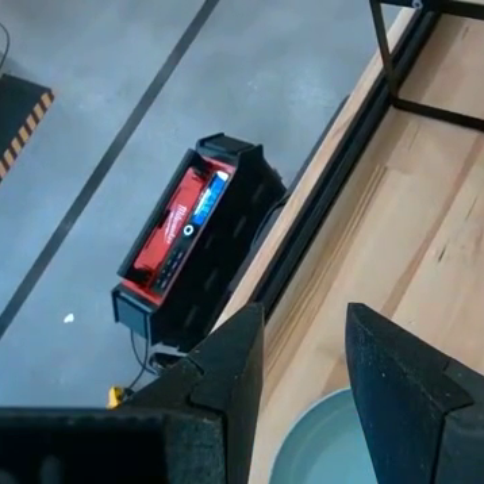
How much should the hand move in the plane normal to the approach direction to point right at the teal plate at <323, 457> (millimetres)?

Right: 32 mm / down: 222 mm.

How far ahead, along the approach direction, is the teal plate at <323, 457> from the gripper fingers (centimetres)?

17.4 cm.

